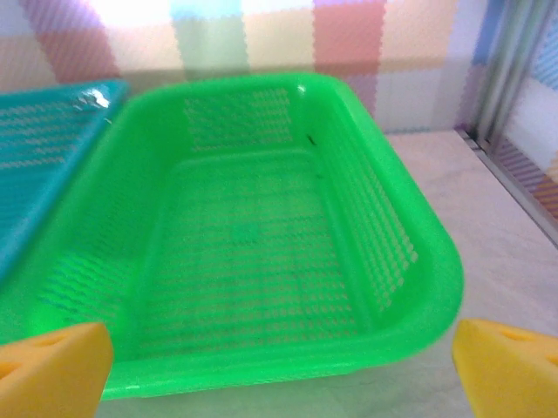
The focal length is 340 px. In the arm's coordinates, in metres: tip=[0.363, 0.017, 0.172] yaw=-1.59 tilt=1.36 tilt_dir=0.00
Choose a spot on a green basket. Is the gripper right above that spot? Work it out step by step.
Green basket: pixel (247, 234)
Going straight down, the gripper lands: below the picture
Gap right in the picture ~ -0.042 m
Gap up in the picture ~ 0.206 m
Picture right, in the arm's axes = (cos(yaw), sin(yaw)) = (cos(-1.59), sin(-1.59)) = (-0.019, -1.000)
Picture up, in the arm's axes = (-sin(yaw), cos(yaw)) = (1.000, -0.019)
Move = gap right * picture right + gap up * picture up = -0.042 * (-0.019, -1.000) + 0.206 * (1.000, -0.019) = (0.207, 0.038) m
New position = tip + move = (0.363, 0.017) + (0.207, 0.038) = (0.570, 0.055) m
Length of the move = sqrt(0.207**2 + 0.038**2) = 0.210 m
Lined up (within 0.02 m)? 0.210 >= 0.02, so no
